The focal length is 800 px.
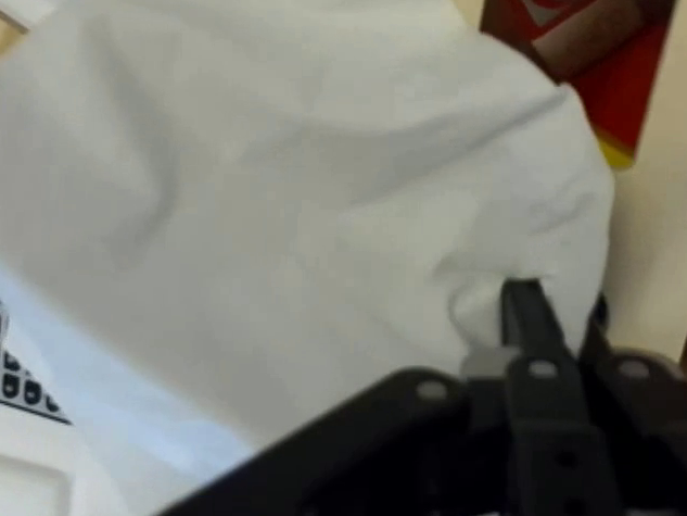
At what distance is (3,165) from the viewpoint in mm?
169

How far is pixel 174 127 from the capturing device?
16.7 cm

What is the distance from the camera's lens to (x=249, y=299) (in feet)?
0.546

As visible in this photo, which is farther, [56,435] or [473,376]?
[56,435]

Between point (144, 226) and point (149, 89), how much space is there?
2.8cm

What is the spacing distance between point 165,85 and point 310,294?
0.173 ft

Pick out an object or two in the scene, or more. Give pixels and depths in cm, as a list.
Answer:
- paper napkin (280,167): 16.6 cm

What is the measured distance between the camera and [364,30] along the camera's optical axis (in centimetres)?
16.1

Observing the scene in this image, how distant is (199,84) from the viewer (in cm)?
16.6

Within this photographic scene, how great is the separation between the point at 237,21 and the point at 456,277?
69mm

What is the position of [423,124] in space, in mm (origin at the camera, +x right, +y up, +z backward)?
(16, 27, -160)

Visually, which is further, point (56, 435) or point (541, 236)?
point (56, 435)

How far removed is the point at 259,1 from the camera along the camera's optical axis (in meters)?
0.163

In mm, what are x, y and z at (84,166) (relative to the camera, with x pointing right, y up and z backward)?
(-53, 19, -167)

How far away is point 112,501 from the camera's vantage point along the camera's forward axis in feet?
1.242

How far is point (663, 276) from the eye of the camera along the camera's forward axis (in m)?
0.163

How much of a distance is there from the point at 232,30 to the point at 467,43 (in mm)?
48
